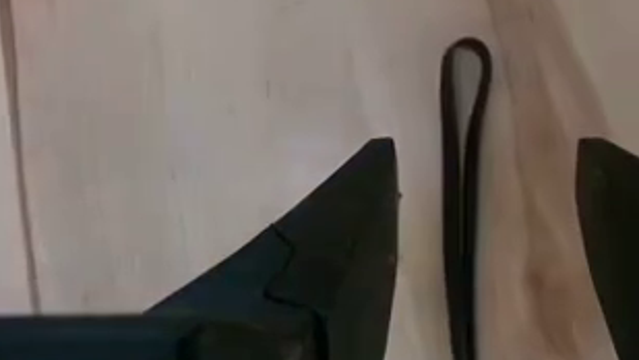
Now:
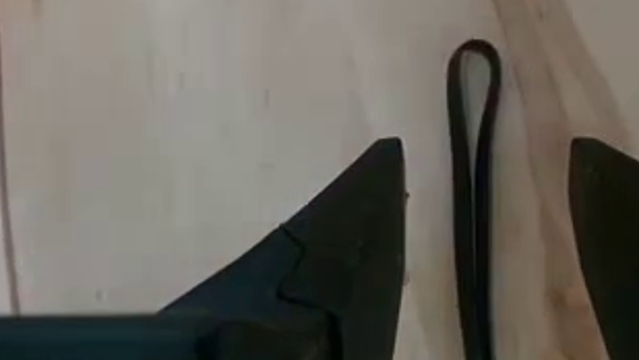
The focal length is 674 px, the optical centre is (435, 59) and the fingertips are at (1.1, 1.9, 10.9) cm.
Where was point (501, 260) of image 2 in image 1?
[485, 247]
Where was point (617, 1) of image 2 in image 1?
[604, 3]
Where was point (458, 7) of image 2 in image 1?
[450, 5]
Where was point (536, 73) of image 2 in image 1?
[525, 71]
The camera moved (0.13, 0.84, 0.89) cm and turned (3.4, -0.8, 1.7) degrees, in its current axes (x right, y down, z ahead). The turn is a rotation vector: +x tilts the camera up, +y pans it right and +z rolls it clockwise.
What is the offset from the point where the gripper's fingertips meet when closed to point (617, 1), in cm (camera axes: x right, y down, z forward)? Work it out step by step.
Same point in image 1: (604, 3)
Lens distortion: small
With the camera's turn undone = (604, 3) rotated by (-3.4, 0.8, -1.7) degrees = (612, 38)
Shift in y = 38 - 1 = 37 px
Pixels from centre = 38 - 59 = -21 px
Depth = (focal length * move down - pixels from centre * move ahead) / shift = (674 * 0.84 - (-21) * 0.89) / 37 = (566.16 - (-18.69)) / 37 = 584.85 / 37 = 15.8 cm
Right of the camera = (x - centre x) * depth / focal length = (617 - 435) * 15.8 / 674 = 4.3 cm
Down from the camera = (y - centre y) * depth / focal length = (1 - 59) * 15.8 / 674 = -1.4 cm
Offset = (right, down, depth) - fingertips = (4.3, -1.4, 15.8) - (1.1, 1.9, 10.9) = (3.2, -3.3, 4.9) cm
Is that point where the fingertips would close? no
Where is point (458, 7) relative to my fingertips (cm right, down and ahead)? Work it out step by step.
Same point in image 1: (450, 5)
Lens distortion: small
With the camera's turn undone = (450, 5) rotated by (-3.4, 0.8, -1.7) degrees = (458, 45)
Shift in y = 45 - 7 = 38 px
Pixels from centre = 45 - 59 = -14 px
Depth = (focal length * move down - pixels from centre * move ahead) / shift = (674 * 0.84 - (-14) * 0.89) / 38 = (566.16 - (-12.46)) / 38 = 578.62 / 38 = 15.2 cm
Right of the camera = (x - centre x) * depth / focal length = (458 - 435) * 15.2 / 674 = 0.5 cm
Down from the camera = (y - centre y) * depth / focal length = (7 - 59) * 15.2 / 674 = -1.2 cm
Offset = (right, down, depth) - fingertips = (0.5, -1.2, 15.2) - (1.1, 1.9, 10.9) = (-0.6, -3.1, 4.3) cm
Is that point where the fingertips would close? no
